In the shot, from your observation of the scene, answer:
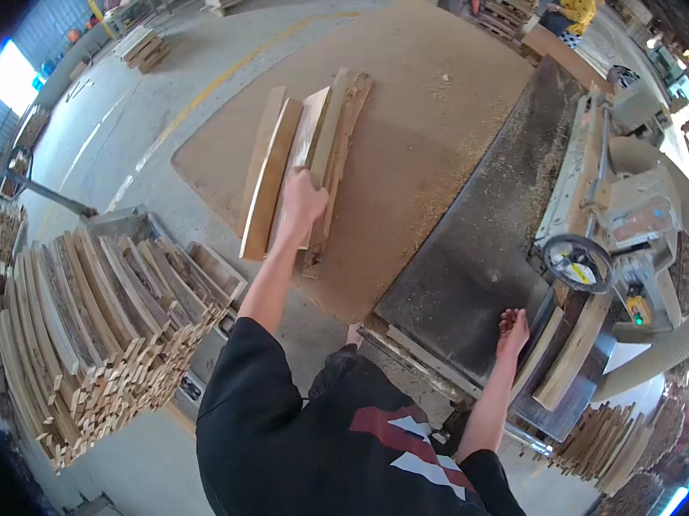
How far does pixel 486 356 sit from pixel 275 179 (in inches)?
27.70

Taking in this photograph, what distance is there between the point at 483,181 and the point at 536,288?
1.156 ft

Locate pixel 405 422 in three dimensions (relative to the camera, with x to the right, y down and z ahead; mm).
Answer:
(87, 244, 329)

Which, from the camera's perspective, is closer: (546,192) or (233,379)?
(233,379)

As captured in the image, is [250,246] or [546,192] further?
[546,192]

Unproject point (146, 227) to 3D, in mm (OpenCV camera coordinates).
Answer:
(-1361, -200, 1434)

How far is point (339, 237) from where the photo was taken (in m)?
0.658

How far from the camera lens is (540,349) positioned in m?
0.531

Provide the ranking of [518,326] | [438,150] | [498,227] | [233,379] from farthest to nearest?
[438,150] > [498,227] > [518,326] > [233,379]

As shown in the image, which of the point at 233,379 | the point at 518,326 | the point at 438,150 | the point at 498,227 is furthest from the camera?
the point at 438,150

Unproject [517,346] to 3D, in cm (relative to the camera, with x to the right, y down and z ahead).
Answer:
(40.7, 21.5, 50.7)

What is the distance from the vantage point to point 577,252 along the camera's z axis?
426mm

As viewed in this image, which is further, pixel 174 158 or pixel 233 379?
pixel 174 158

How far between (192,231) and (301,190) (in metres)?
1.394

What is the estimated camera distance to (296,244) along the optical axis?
475mm

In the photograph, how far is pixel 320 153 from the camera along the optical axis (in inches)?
22.84

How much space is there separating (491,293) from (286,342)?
3.774 feet

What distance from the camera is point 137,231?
4.551 ft

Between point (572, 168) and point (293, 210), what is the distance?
2.678 feet

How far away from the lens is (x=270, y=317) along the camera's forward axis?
1.421ft

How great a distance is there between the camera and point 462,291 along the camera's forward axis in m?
0.621

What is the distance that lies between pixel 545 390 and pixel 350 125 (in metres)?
0.969

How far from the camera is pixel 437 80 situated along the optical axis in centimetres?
74.7
